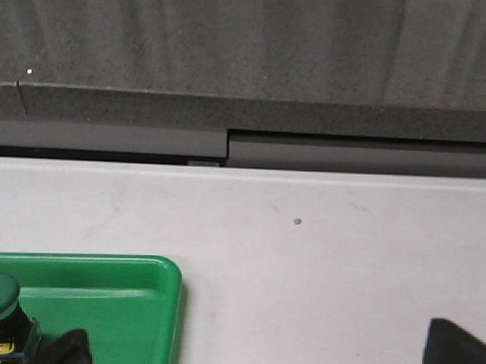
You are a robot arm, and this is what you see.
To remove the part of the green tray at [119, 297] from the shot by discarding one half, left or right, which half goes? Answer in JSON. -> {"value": "left"}
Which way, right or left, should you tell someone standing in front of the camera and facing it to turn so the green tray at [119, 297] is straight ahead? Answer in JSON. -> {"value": "right"}
